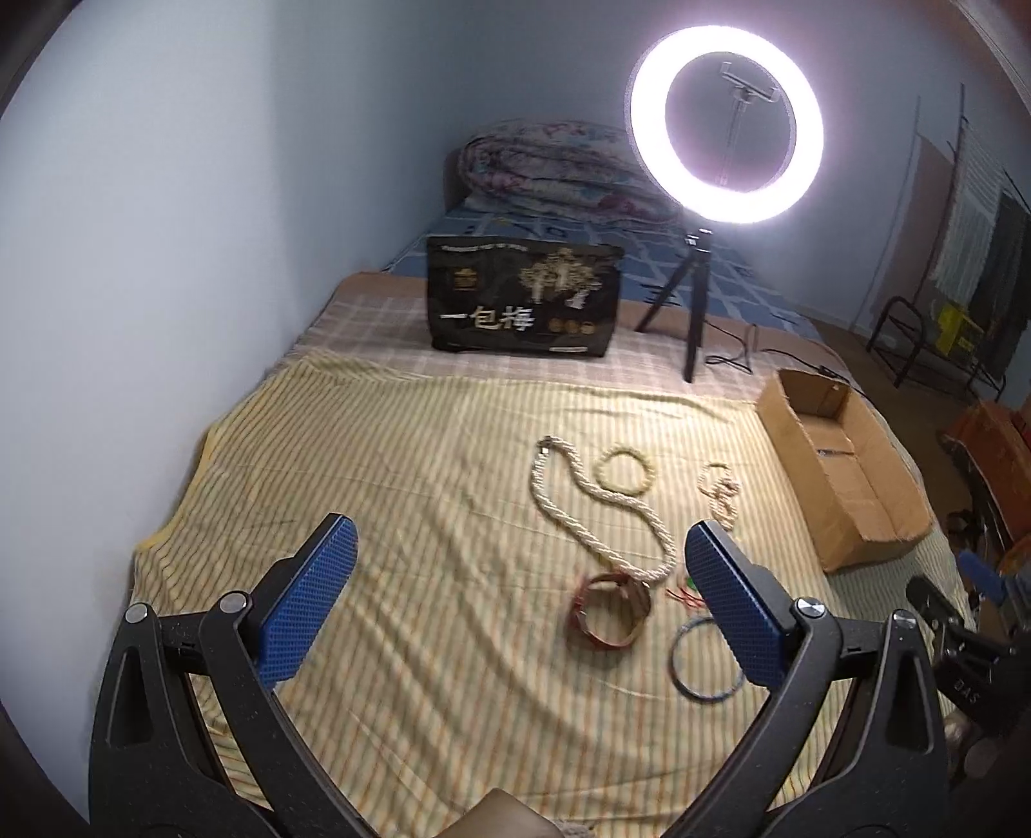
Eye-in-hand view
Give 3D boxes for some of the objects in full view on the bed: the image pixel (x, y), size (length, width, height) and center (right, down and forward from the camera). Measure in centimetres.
brown leather watch: [634, 592]; [5.6, 5.3, 2.2]; [6.7, 13.5, 25.4] cm

